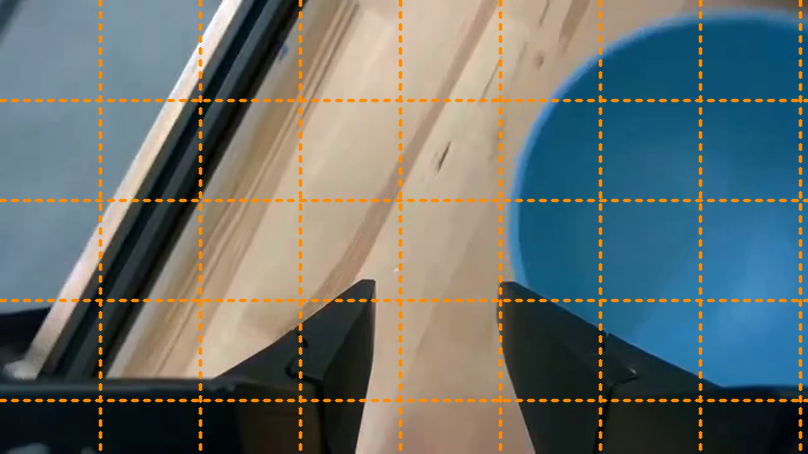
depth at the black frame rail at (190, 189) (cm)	21.4
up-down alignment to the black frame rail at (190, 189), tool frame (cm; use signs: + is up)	0.3
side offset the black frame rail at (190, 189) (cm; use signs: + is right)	-12.4
